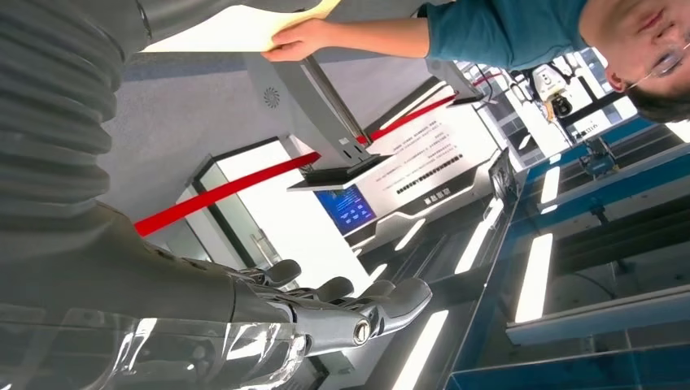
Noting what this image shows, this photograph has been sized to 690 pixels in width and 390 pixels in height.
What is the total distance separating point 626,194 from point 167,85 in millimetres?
4409

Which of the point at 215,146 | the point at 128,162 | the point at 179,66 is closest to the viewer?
the point at 179,66

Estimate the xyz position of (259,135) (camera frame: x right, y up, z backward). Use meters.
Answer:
(-0.929, 0.699, -3.824)

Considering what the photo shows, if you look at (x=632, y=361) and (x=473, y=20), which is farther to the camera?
(x=632, y=361)

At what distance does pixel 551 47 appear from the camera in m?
0.741

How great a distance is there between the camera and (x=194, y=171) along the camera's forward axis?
3575 mm

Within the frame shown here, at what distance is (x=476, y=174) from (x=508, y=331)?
15.564ft

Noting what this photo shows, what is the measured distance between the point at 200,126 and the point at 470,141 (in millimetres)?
5519

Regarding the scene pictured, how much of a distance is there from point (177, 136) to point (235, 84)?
621 mm

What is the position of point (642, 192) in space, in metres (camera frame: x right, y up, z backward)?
(3.111, 0.065, -3.616)

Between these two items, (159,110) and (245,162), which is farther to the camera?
(245,162)

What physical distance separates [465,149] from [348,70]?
4.050 meters

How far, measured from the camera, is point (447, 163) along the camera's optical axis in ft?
23.444

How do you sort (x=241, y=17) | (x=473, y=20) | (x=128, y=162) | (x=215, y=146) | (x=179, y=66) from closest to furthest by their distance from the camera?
(x=241, y=17), (x=473, y=20), (x=179, y=66), (x=128, y=162), (x=215, y=146)

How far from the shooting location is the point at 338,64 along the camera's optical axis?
336.5 centimetres

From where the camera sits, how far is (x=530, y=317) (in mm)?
2665

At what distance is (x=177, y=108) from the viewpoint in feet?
7.537

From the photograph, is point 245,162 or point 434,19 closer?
point 434,19

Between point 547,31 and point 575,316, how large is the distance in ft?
7.602

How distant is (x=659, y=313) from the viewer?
213.5 cm

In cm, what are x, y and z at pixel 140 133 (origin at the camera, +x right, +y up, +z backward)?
(-133.9, 43.1, -228.5)

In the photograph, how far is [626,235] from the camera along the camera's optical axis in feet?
10.533

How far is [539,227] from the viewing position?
4.177 m
